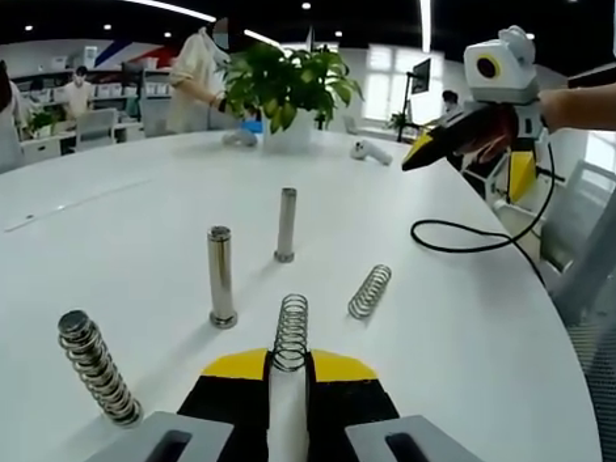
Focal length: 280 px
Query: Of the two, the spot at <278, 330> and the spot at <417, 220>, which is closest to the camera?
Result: The spot at <278, 330>.
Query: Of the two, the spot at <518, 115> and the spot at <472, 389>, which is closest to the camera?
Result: The spot at <472, 389>.
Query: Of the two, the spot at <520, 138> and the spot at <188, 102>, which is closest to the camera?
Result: The spot at <520, 138>.
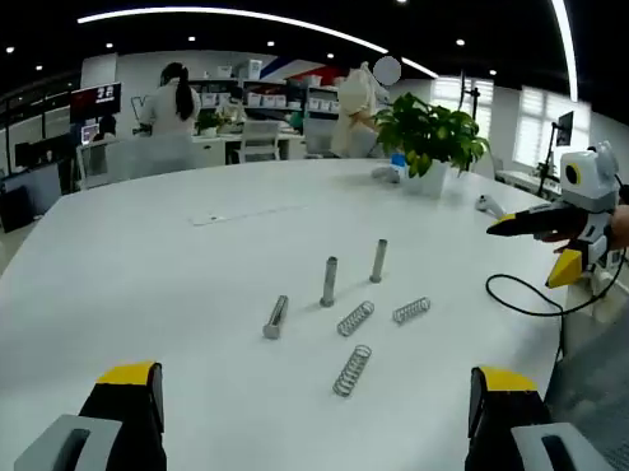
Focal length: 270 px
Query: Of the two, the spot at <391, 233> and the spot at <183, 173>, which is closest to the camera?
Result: The spot at <391, 233>.
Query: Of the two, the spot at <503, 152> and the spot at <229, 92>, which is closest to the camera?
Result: The spot at <503, 152>.
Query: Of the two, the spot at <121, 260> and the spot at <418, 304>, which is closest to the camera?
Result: The spot at <418, 304>.
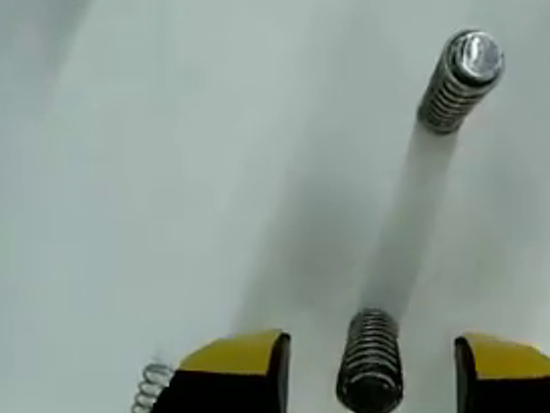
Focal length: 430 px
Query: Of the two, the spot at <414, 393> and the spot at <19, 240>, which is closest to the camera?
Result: The spot at <414, 393>.
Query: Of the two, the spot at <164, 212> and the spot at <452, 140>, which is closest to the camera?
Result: The spot at <452, 140>.
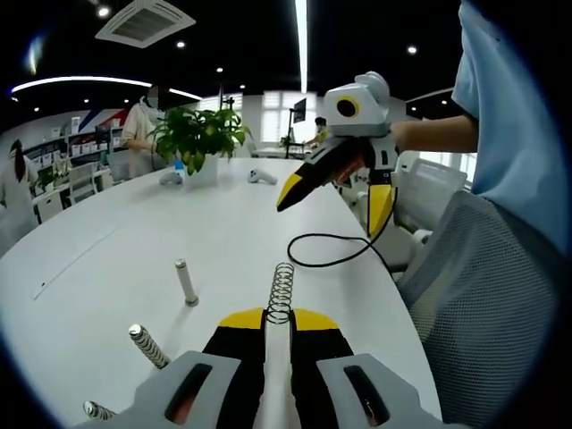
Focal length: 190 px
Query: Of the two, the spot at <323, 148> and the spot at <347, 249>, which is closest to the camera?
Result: The spot at <323, 148>.
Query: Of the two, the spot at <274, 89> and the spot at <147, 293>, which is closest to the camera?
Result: The spot at <147, 293>.
